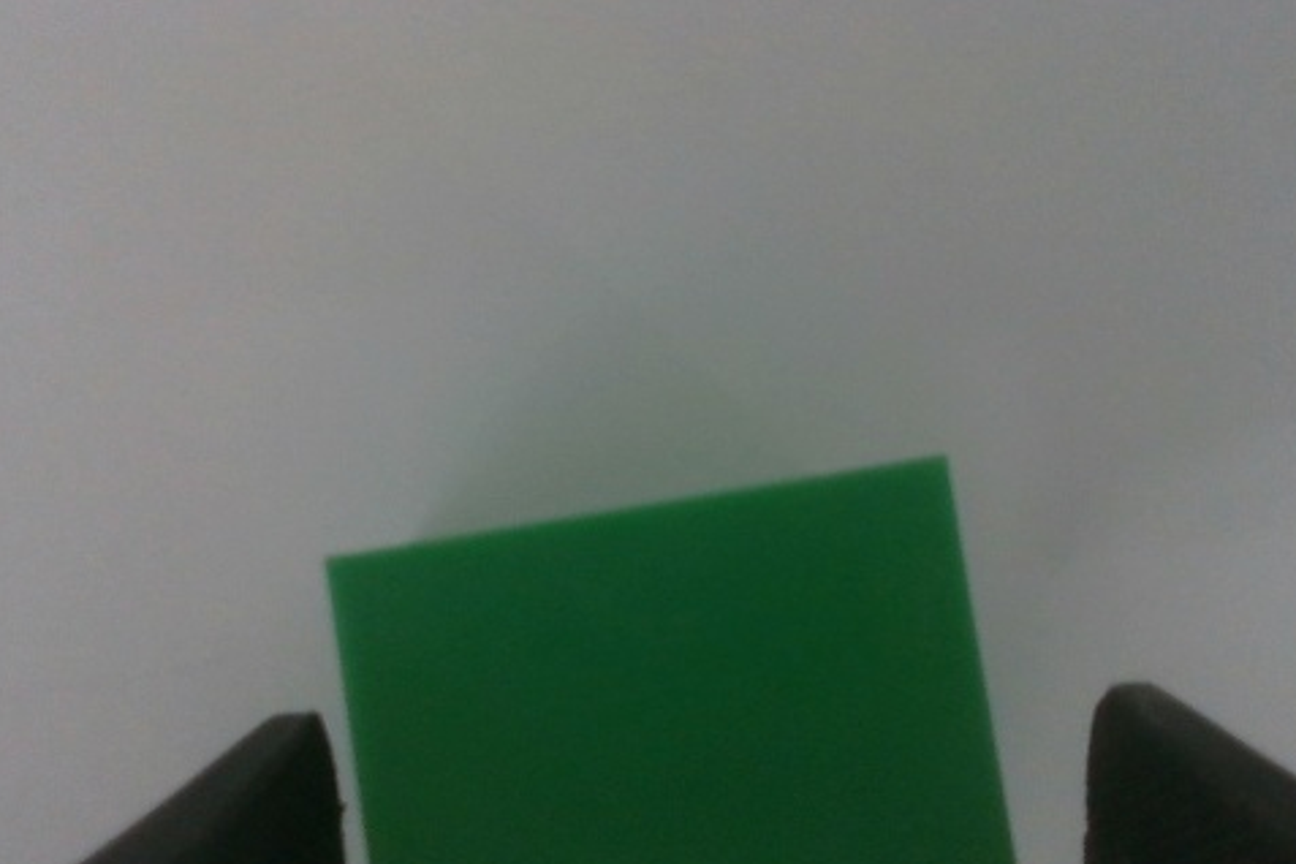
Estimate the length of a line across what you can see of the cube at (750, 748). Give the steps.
Real span ~ 5.6 cm
Edge pixels: (363, 809), (989, 712)
Span in the image = sqrt((989 - 363)**2 + (809 - 712)**2) = 633 px
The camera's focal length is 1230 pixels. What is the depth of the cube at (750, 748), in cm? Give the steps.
Depth = focal length * real span / span in the image = 1230 * 5.6 / 633 = 10.9 cm
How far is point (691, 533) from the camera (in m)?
0.11
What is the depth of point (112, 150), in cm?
15.3
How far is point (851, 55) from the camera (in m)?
0.16
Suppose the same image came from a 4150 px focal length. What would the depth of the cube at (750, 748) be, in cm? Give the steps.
Depth = focal length * real span / span in the image = 4150 * 5.6 / 633 = 36.7 cm
